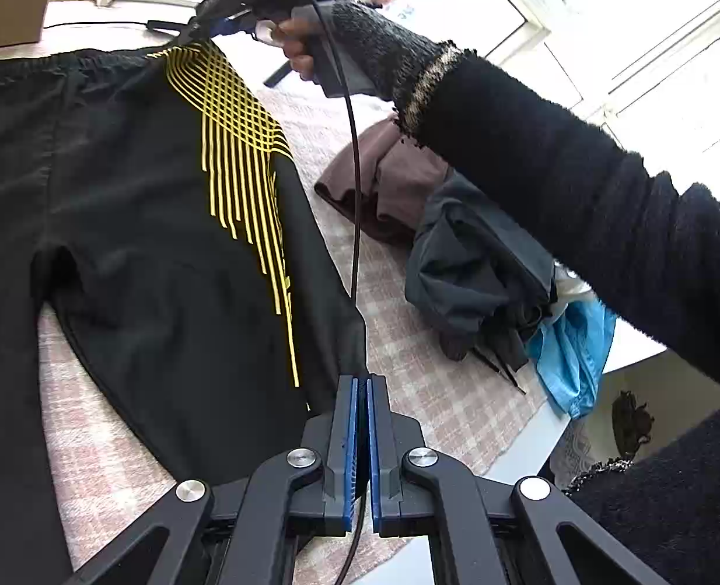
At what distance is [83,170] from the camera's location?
0.672 feet

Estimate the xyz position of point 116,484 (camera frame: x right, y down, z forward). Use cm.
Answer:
(-14.2, 11.2, 15.1)

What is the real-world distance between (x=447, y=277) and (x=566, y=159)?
154 mm

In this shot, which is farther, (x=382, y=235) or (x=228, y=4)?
(x=382, y=235)

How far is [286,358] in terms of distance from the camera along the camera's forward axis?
0.841 ft

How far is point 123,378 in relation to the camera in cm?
18.1

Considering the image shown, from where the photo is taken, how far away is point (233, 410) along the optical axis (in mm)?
217

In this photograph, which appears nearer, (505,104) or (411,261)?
(505,104)

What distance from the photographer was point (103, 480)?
14.7 cm

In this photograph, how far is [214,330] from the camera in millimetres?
234

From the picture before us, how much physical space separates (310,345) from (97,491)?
182mm

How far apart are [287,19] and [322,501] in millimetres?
283

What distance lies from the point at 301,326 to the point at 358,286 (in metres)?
0.087

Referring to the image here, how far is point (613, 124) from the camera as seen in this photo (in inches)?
43.82

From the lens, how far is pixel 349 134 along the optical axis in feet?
1.450

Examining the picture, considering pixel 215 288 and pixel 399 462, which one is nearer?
pixel 399 462

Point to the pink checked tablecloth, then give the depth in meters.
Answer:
(427, 392), 0.328 meters

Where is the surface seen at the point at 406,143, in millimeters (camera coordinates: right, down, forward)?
(52, -167, 375)
